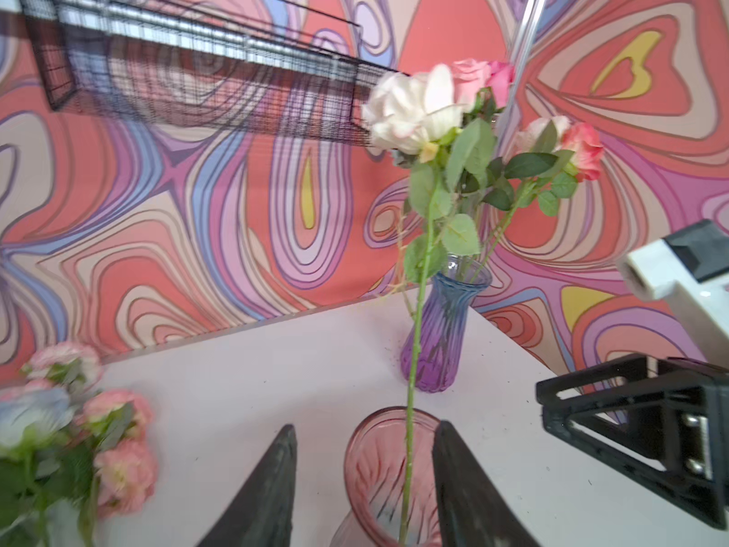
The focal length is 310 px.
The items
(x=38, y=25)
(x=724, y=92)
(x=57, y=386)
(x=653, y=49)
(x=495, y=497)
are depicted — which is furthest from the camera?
(x=653, y=49)

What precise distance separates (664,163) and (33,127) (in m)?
0.919

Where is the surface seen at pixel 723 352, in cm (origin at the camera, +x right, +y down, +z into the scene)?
(20.5, 4.2, 17.6)

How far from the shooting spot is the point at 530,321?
74.9 centimetres

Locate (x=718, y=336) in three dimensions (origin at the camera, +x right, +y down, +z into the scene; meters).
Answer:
(0.199, 0.033, 0.173)

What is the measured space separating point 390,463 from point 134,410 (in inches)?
12.92

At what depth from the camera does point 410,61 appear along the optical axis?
0.585 meters

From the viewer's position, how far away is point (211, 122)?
46.4cm

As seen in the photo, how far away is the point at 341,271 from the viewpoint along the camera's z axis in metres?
0.727

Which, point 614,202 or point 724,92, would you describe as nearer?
point 724,92

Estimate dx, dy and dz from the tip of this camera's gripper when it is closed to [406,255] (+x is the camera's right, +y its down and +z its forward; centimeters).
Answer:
(3.6, -6.3, 15.9)

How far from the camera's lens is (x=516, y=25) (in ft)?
2.168

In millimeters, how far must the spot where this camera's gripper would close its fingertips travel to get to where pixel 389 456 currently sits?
181

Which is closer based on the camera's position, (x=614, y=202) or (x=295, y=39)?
(x=295, y=39)

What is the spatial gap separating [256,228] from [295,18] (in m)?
0.322

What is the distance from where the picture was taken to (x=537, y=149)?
0.464 m

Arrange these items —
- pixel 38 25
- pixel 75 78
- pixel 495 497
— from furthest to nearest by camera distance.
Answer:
pixel 75 78 > pixel 38 25 > pixel 495 497

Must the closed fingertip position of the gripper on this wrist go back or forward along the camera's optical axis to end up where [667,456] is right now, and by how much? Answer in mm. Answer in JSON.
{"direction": "forward", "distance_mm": 72}

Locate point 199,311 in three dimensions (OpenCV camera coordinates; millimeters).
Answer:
(-315, 66, 584)

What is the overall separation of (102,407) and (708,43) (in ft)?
3.133

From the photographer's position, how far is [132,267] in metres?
0.493

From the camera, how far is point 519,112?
2.303 ft

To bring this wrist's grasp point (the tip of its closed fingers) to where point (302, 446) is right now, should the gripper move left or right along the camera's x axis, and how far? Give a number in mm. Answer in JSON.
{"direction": "left", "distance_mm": 87}

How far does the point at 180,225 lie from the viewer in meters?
0.504

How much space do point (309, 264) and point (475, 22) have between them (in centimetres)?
57.5

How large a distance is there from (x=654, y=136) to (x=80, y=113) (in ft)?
2.837
